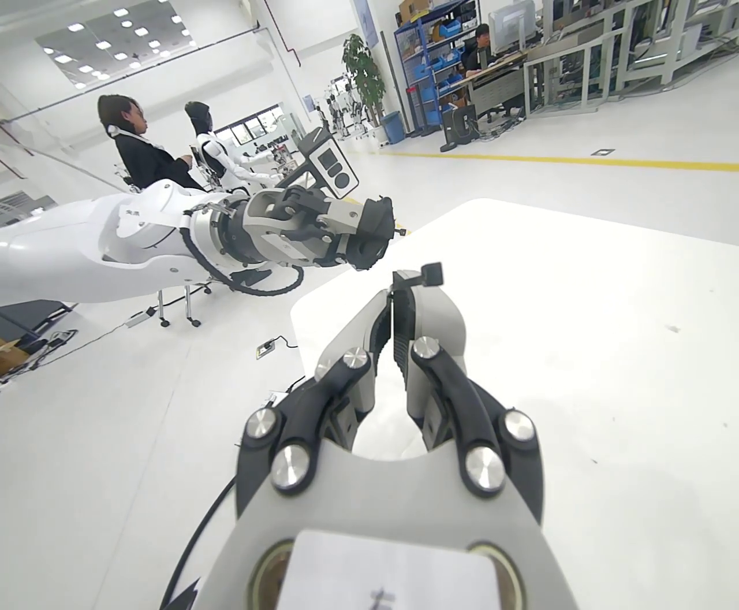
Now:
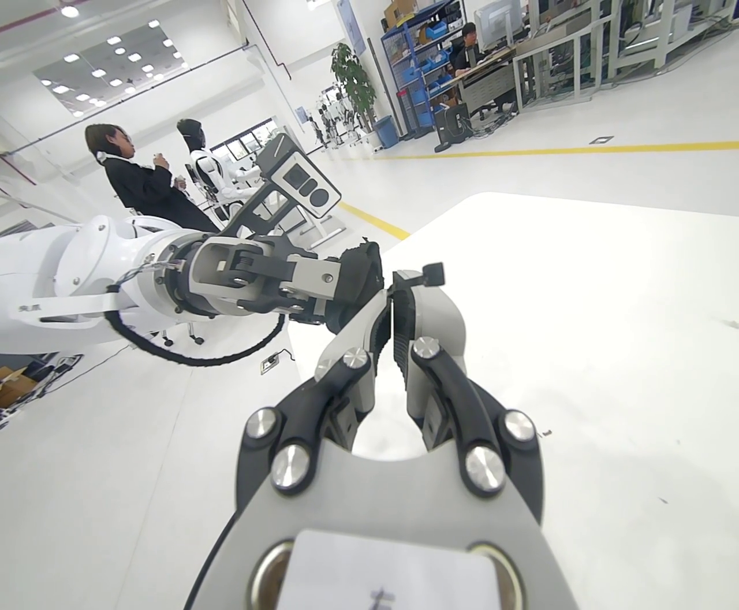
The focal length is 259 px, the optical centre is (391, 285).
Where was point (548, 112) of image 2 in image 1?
[554, 120]
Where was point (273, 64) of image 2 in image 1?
[283, 50]
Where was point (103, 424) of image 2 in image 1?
[97, 398]
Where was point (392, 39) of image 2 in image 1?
[405, 34]
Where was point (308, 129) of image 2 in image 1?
[315, 118]
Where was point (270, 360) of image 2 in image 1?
[266, 346]
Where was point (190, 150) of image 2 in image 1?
[197, 133]
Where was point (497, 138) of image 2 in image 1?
[502, 142]
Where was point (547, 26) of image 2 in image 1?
[559, 33]
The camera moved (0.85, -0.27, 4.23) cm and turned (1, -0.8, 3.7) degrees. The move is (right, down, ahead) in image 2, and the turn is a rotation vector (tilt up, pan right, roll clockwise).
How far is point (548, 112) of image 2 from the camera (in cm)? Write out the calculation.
Match in image 1: (554, 120)
Lens distortion: small
With the camera's turn undone = (554, 120) rotated by (-1, 0.8, -3.7) degrees = (546, 115)
Parallax in y = 115 - 112 = 3 px, too small to triangulate
Depth ≈ 305.2 cm
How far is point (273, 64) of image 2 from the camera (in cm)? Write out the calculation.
Match in image 1: (283, 50)
Lens distortion: small
With the camera's turn undone = (283, 50) rotated by (-1, 0.8, -3.7) degrees = (274, 67)
Parallax in y = 67 - 64 = 3 px, too small to triangulate
Depth ≈ 504.0 cm
